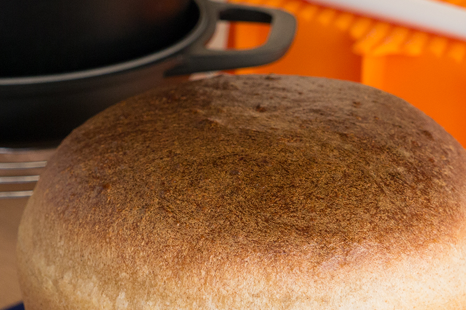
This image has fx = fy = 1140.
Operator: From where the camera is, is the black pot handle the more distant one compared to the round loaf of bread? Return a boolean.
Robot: True
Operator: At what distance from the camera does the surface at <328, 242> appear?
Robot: About 0.457 metres.
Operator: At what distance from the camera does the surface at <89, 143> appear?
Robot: About 0.506 metres.
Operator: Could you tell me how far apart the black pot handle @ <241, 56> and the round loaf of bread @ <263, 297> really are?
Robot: About 0.197 metres.
